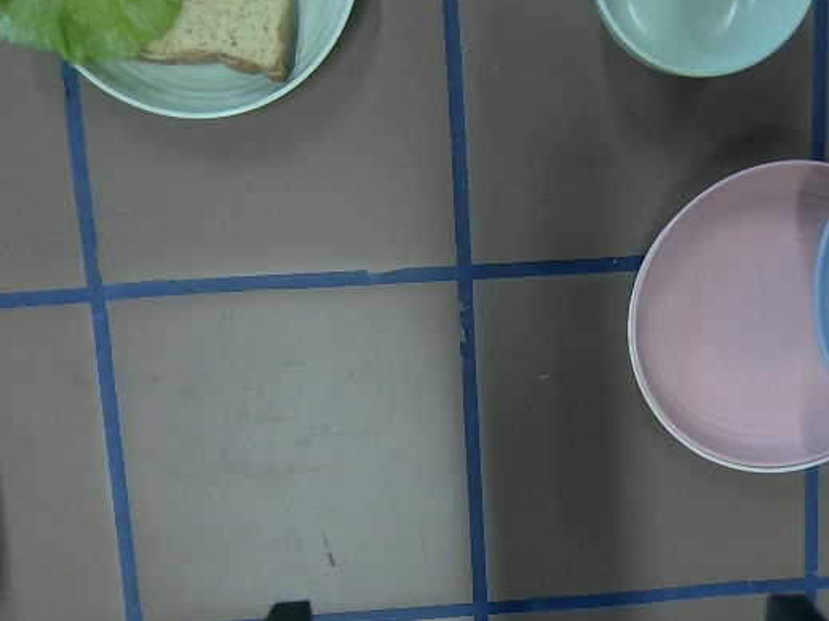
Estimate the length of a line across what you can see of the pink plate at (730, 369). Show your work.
Actual size ≈ 19.7 cm
Opposite edges: (736, 174), (754, 470)
Size in pixels = √((754 - 736)² + (470 - 174)²) = 297 px
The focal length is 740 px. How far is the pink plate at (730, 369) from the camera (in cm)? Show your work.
Distance from the camera = focal length × actual size / size in pixels = 740 × 19.7 / 297 = 49.1 cm
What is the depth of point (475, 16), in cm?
47.8
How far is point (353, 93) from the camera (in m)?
0.480
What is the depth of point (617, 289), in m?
0.506
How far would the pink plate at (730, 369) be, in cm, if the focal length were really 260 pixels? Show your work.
Distance from the camera = focal length × actual size / size in pixels = 260 × 19.7 / 297 = 17.2 cm
